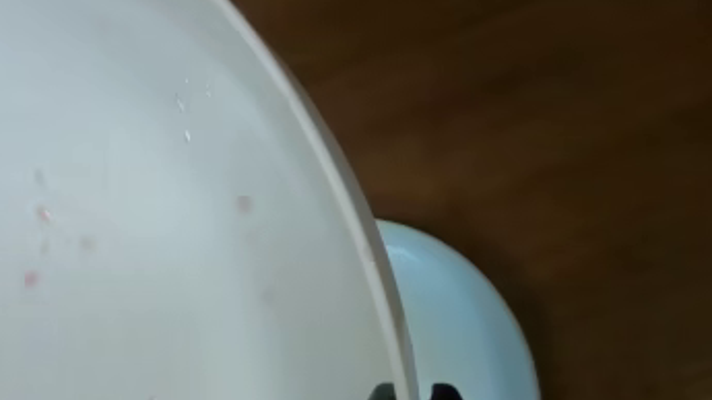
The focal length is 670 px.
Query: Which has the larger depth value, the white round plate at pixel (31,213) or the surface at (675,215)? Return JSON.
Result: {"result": "surface at (675,215)"}
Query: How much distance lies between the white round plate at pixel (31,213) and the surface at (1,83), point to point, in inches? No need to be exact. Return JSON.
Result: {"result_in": 1}
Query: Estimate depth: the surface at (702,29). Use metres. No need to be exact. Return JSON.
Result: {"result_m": 0.35}
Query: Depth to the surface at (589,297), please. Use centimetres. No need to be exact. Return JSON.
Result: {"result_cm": 33}
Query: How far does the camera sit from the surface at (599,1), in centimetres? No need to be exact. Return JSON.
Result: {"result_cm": 36}
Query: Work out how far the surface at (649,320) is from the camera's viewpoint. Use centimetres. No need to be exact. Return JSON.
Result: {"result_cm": 32}
